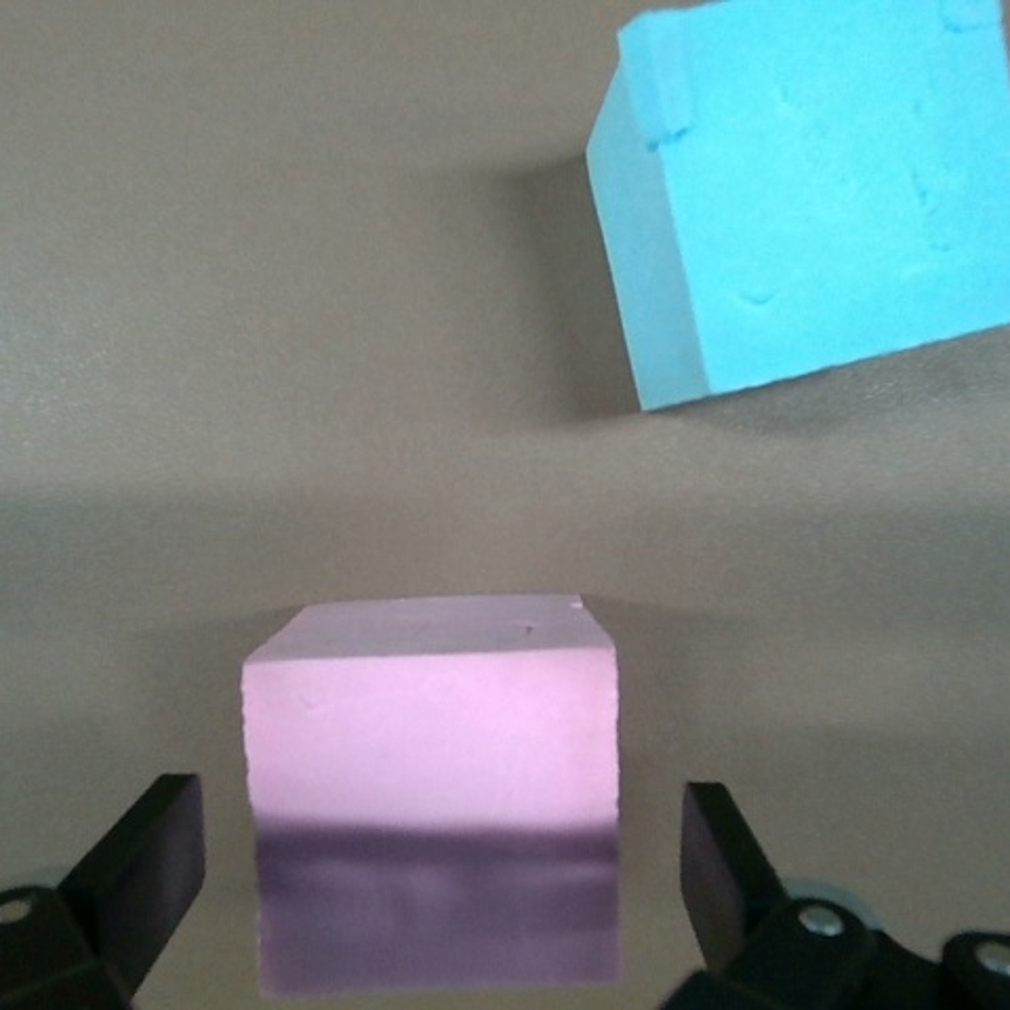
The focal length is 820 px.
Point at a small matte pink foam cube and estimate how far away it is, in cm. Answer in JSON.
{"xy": [434, 737], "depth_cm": 13.0}
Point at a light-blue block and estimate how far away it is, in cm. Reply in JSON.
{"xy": [809, 163], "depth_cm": 12.9}
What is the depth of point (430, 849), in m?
0.13
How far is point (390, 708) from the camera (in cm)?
13.0
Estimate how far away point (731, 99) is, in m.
0.13
